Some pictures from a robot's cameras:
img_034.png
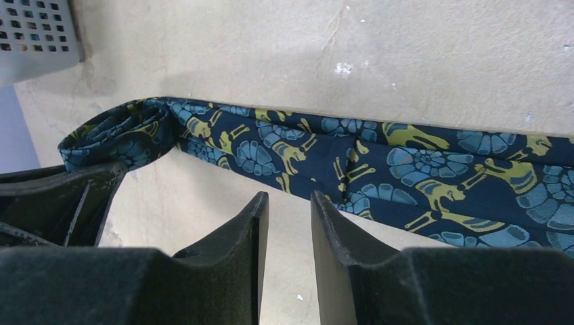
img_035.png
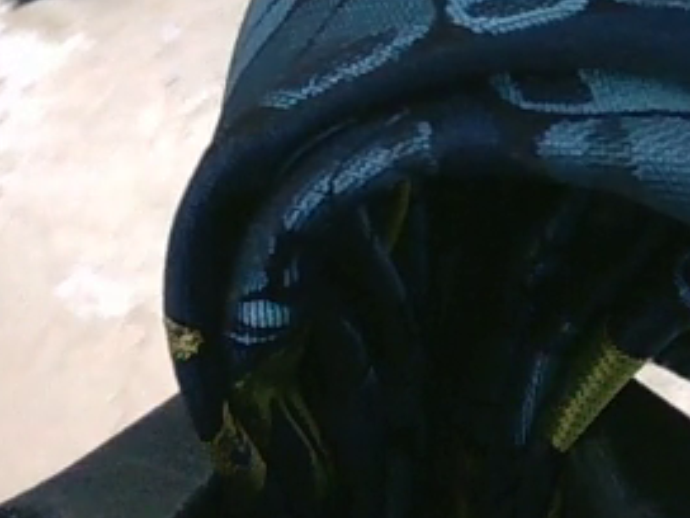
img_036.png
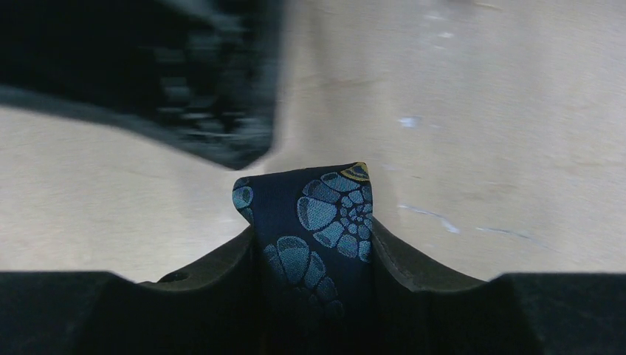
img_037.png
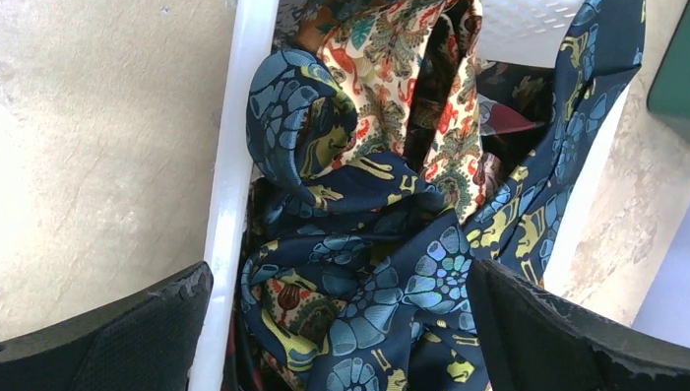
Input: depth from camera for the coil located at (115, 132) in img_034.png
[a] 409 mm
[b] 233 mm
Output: b
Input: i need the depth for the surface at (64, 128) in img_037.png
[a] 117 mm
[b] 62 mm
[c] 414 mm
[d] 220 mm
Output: d
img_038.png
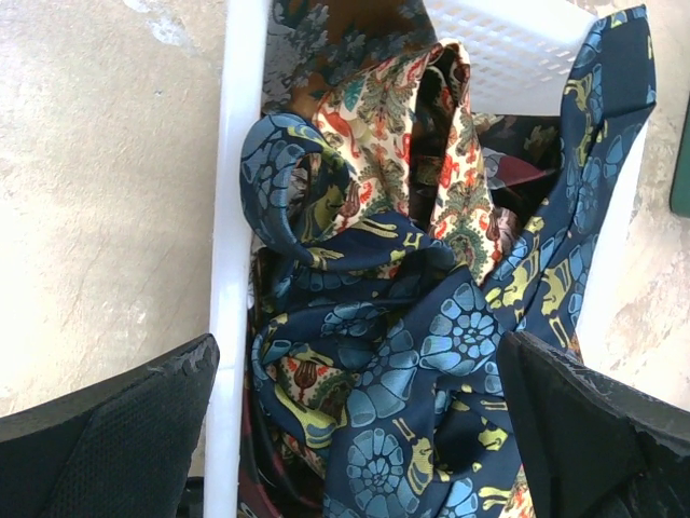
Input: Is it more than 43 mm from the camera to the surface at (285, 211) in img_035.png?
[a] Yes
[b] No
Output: a
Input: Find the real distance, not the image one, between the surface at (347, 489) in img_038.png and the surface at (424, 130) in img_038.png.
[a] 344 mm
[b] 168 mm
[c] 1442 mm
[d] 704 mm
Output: b
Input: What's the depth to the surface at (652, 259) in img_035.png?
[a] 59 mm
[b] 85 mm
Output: b
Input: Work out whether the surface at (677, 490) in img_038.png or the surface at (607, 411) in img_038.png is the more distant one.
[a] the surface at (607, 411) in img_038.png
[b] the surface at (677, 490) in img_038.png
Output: a
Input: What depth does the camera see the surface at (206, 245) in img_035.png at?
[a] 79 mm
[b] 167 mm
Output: a
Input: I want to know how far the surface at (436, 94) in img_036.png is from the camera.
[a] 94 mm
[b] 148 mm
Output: b
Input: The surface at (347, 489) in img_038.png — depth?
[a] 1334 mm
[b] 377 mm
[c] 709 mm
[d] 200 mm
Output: d
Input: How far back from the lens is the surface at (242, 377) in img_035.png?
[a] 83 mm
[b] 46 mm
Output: a
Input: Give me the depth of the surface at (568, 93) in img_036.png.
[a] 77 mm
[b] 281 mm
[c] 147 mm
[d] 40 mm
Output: c
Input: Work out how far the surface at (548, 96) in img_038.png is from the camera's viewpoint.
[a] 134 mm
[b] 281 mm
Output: b
